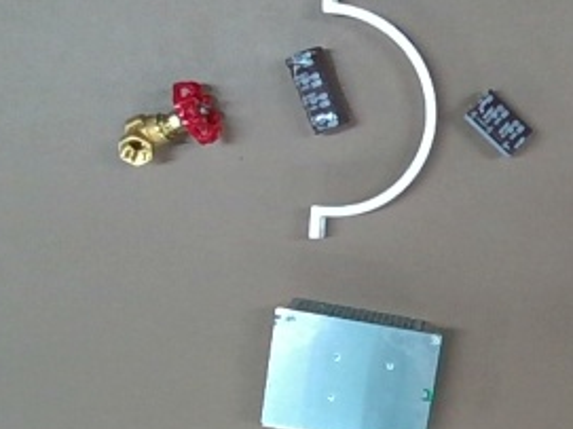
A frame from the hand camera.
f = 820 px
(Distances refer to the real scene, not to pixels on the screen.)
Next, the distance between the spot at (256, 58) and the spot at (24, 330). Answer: approximately 0.301 metres
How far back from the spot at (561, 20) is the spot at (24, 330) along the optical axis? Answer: approximately 0.123 metres
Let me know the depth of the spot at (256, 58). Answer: approximately 0.659 metres
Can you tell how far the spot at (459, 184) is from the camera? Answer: approximately 0.639 metres
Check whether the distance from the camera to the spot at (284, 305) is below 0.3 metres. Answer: no
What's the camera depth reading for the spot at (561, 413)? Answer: approximately 0.647 metres
